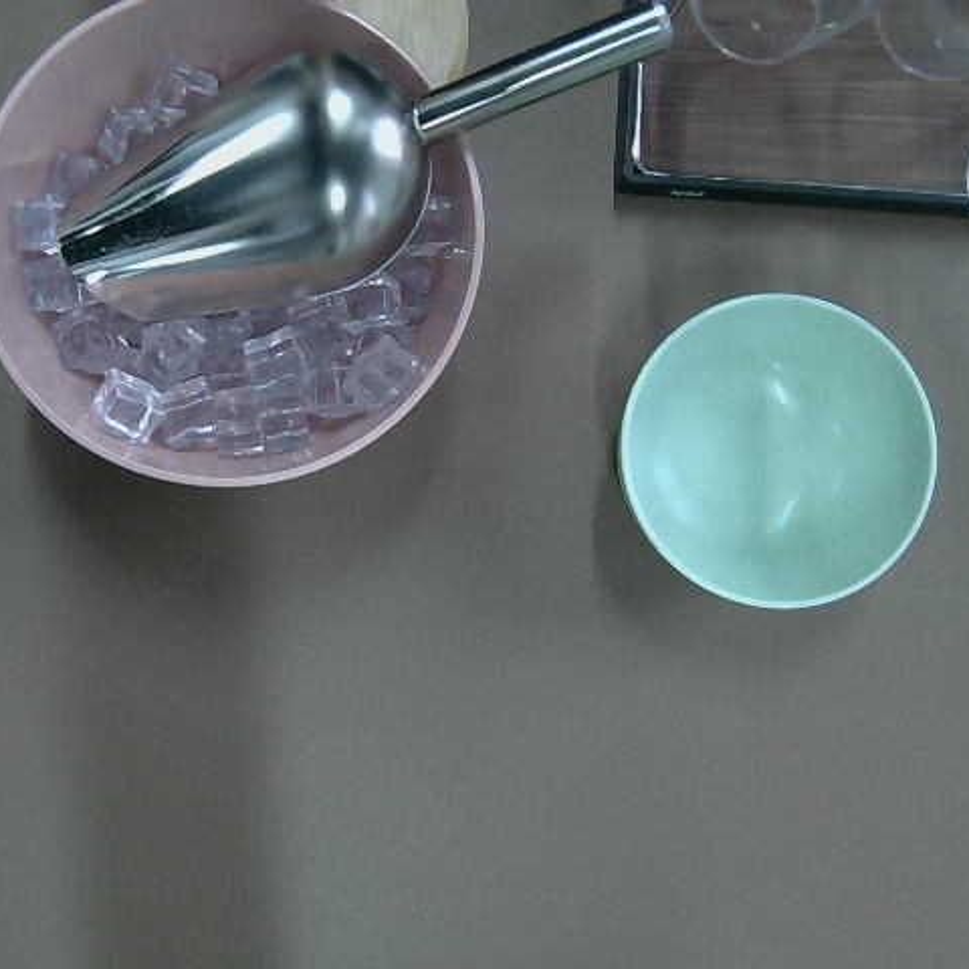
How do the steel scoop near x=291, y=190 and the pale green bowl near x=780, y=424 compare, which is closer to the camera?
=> The steel scoop
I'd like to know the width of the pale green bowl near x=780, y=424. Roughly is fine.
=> 13 centimetres
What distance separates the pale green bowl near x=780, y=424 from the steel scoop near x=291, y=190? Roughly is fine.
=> 26 centimetres
